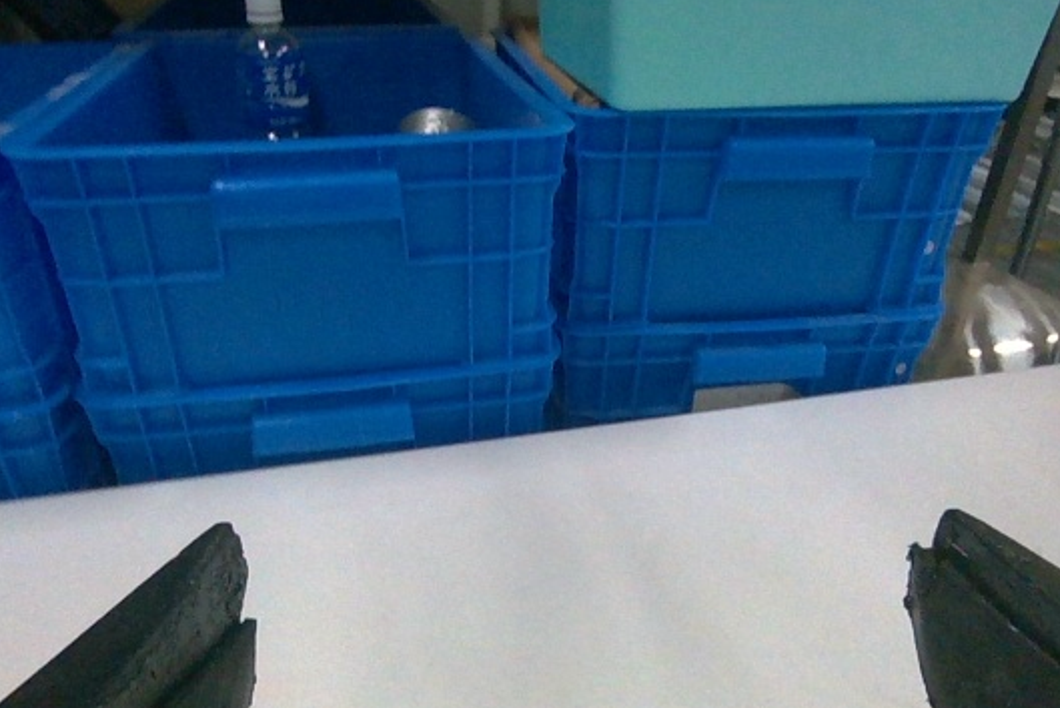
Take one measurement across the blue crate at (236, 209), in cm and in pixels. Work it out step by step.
True span ≈ 28.9 cm
Opposite edges: (46, 227), (557, 179)
Span in pixels = sqrt((557 - 46)^2 + (227 - 179)^2) = 513 px
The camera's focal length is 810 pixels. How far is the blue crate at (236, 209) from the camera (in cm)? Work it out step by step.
Distance from the camera = focal length * true span / span in pixels = 810 * 28.9 / 513 = 45.6 cm
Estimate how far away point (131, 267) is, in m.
0.463
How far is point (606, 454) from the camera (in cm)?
54.3
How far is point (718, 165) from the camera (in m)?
0.542
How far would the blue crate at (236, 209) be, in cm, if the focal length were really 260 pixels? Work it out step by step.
Distance from the camera = focal length * true span / span in pixels = 260 * 28.9 / 513 = 14.6 cm
